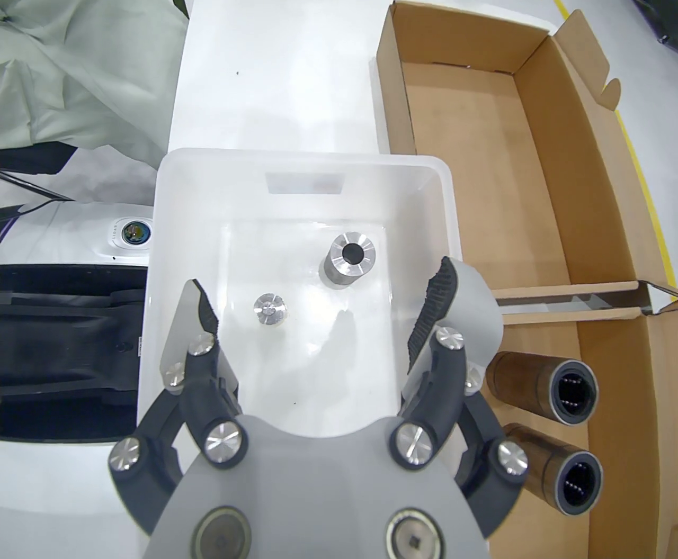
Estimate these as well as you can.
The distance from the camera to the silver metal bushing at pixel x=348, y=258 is 8.3 inches.
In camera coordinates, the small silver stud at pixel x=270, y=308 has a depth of 7.5 inches.
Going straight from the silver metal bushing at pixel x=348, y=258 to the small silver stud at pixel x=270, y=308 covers 2.9 inches.
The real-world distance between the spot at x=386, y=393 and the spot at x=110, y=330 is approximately 22.5 inches.
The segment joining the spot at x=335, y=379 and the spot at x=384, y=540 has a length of 7.8 inches.
